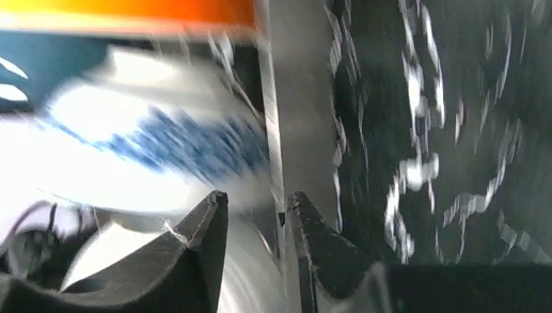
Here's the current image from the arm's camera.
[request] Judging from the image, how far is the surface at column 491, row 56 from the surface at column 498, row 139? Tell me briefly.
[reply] Best guess: 3.3 centimeters.
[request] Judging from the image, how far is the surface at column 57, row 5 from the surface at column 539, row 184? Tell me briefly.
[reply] Best guess: 18.5 centimeters.
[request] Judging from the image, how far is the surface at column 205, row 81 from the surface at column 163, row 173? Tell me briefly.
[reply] Best guess: 4.9 centimeters.
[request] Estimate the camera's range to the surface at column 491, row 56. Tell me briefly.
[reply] I'd estimate 17.3 centimeters.
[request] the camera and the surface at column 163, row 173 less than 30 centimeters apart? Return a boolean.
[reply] true
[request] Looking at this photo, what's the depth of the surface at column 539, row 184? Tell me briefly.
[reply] Approximately 17.3 centimeters.
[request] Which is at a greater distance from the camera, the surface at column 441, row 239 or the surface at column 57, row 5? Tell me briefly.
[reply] The surface at column 441, row 239 lies farther out.
